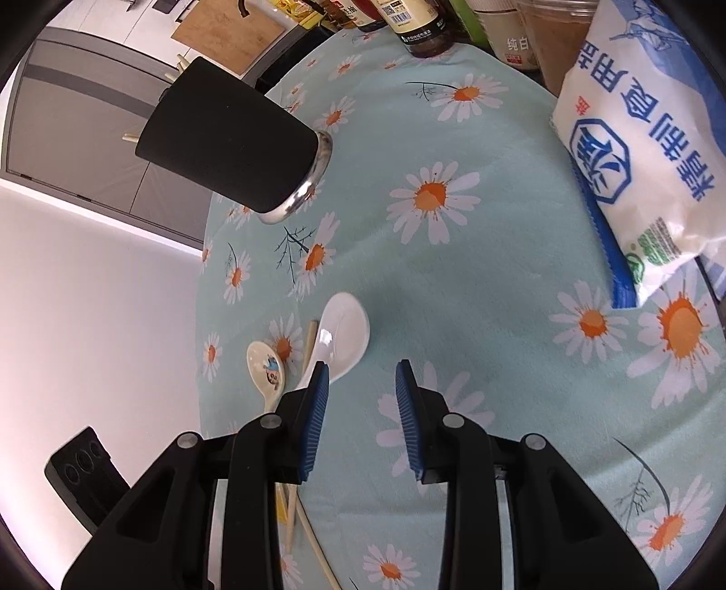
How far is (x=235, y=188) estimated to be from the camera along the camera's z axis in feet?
0.729

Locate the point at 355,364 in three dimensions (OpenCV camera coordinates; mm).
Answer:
(-3, 35, 152)

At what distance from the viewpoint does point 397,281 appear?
0.524 ft

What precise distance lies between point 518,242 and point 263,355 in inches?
7.53

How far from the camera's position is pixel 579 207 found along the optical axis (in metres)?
0.100

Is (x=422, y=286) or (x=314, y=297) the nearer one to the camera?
(x=422, y=286)

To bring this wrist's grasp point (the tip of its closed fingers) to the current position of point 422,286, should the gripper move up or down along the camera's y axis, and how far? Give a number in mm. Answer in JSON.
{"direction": "up", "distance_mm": 45}

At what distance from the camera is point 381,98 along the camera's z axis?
21.5cm

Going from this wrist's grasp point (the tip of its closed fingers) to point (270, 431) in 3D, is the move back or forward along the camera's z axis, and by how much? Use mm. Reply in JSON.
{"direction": "back", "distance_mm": 57}

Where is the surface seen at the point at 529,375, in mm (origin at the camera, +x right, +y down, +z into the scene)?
(75, 33, 104)

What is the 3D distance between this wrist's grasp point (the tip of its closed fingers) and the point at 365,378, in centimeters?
3.0

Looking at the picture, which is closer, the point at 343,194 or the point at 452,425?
the point at 452,425

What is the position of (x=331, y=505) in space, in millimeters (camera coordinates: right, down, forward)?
(-19, 136, 148)

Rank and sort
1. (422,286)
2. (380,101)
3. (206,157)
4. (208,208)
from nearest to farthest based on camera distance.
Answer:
(422,286)
(206,157)
(380,101)
(208,208)

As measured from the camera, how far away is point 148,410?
0.967 meters

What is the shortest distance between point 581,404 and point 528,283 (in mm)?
61

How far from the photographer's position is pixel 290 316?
0.214 m

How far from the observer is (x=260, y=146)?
19.7 cm

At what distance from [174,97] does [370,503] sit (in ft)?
1.000

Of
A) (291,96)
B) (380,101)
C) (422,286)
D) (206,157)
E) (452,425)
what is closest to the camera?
(452,425)

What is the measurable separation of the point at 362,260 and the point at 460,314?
0.248ft

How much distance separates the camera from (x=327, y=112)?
0.889ft

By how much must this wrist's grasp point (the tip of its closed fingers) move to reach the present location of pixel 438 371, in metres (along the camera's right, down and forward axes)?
(0.038, -0.002, 0.003)

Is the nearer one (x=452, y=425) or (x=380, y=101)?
(x=452, y=425)

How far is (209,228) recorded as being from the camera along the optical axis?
41.8 centimetres

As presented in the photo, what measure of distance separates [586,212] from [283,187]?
0.235m

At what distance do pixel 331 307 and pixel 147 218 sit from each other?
1.610 m
